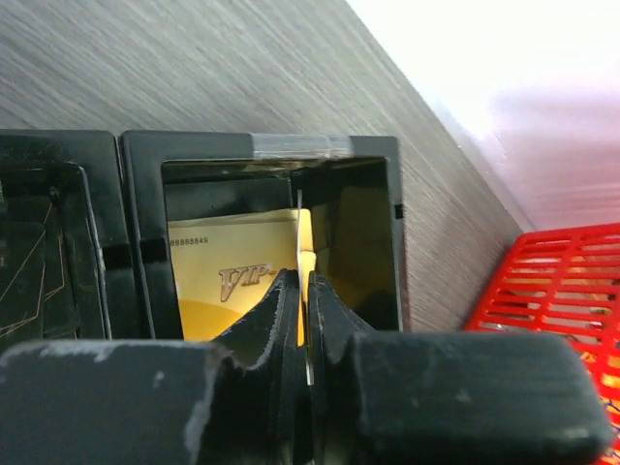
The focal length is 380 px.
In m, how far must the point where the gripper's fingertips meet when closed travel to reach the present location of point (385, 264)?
0.05

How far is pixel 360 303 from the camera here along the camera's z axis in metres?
0.20

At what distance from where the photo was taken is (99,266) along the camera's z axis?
104mm

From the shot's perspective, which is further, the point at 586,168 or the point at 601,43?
the point at 586,168

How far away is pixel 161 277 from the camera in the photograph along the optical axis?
11.3cm

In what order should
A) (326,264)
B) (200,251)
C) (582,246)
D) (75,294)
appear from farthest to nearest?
(582,246) > (326,264) > (200,251) > (75,294)

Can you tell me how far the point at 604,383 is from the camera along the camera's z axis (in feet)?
0.78

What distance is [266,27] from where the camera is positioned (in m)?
0.23

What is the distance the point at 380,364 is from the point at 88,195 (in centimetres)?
9.8

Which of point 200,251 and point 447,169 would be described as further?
point 447,169

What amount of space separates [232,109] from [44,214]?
0.350ft

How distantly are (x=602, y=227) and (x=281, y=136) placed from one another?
1.141 feet

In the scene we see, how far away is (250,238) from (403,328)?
8.8 cm

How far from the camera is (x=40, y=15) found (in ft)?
0.52

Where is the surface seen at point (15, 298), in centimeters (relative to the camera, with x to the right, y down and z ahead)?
(-11.5, 2.5, 14.6)

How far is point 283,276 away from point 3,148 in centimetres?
8.6

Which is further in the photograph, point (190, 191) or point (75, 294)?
point (190, 191)

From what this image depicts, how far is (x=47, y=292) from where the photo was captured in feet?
0.50

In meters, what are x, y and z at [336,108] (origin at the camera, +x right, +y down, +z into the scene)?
(0.017, -0.086, 0.259)

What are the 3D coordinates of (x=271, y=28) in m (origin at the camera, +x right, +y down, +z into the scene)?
(-0.024, -0.124, 0.228)

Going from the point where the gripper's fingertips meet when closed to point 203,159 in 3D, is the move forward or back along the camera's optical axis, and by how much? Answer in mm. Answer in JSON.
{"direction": "back", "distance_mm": 28}

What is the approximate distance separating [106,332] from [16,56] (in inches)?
4.98

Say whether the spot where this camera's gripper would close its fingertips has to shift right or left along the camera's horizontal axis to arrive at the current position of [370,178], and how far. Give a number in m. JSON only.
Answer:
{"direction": "right", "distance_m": 0.032}

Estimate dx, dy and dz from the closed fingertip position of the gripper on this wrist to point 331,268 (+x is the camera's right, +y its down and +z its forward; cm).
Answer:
(1.5, 0.1, 6.3)

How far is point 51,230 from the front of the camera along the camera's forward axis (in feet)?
0.49

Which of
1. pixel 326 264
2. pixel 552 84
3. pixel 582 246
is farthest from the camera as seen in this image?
pixel 582 246

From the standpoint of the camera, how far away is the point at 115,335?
106 mm
